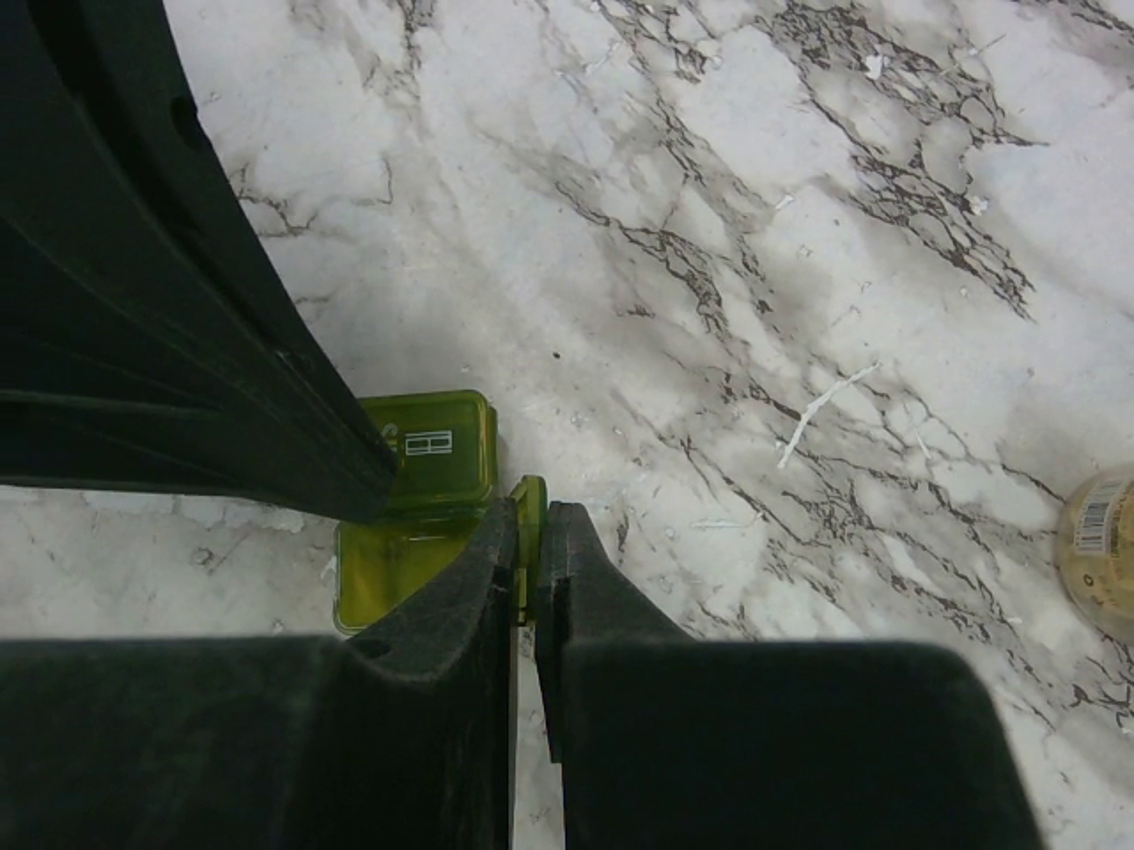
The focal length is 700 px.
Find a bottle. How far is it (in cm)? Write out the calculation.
Location: (1095, 523)
Edges: (1095, 477), (1095, 624)
Apparent size = 624 − 477 = 147 px
Actual size ≈ 3.9 cm
Depth = focal length × actual size / apparent size = 700 × 3.9 / 147 = 18.6 cm
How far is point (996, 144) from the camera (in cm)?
21.4
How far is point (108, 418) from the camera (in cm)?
13.2
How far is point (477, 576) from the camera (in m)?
0.100
